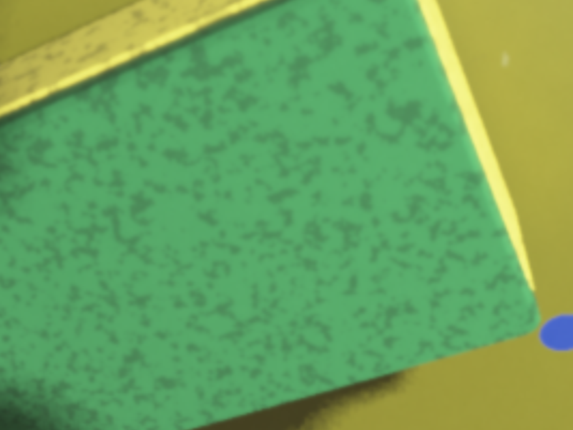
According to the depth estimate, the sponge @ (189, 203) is 11.8 cm from the camera.
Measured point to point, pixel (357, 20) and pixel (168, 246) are 4.4 cm apart.
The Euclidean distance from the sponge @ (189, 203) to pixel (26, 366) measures 4.7 cm.
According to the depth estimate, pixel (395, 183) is 11.3 cm from the camera.
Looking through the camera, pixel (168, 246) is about 12.2 cm away.
